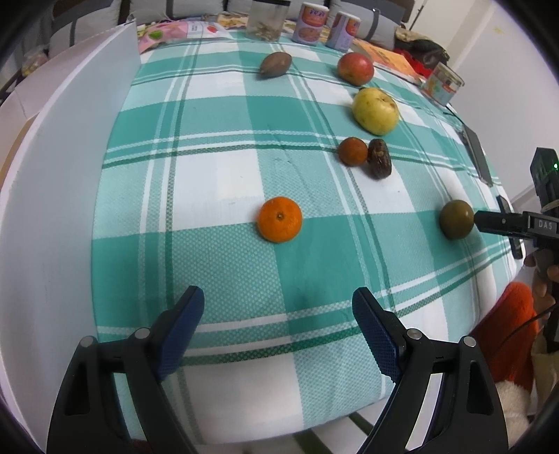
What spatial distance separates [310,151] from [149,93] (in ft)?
0.768

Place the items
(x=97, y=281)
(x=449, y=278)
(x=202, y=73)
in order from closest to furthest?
(x=97, y=281), (x=449, y=278), (x=202, y=73)

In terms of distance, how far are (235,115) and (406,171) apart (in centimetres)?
22.0

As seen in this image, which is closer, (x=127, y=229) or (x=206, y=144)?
(x=127, y=229)

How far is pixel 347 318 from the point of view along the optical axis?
0.148 meters

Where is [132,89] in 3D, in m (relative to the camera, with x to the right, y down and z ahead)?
(-0.213, -0.209, 0.213)

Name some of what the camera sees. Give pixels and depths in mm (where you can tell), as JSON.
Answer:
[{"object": "small reddish-orange fruit", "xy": [353, 151], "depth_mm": 194}, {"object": "orange", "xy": [280, 218], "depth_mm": 148}, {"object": "book", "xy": [384, 57]}, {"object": "white board", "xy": [52, 157]}]

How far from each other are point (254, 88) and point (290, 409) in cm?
34.4

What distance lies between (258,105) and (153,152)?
0.132m

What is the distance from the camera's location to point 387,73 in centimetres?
40.8

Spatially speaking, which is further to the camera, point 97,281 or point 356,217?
point 356,217

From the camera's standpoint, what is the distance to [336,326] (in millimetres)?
144

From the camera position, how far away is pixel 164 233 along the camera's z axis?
0.149 metres

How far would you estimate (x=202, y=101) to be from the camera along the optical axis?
215 mm

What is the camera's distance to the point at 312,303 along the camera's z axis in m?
0.149

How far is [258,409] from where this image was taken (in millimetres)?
112

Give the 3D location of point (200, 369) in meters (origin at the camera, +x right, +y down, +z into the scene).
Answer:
(-0.051, 0.093, 0.116)

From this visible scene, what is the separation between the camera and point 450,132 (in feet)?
1.141
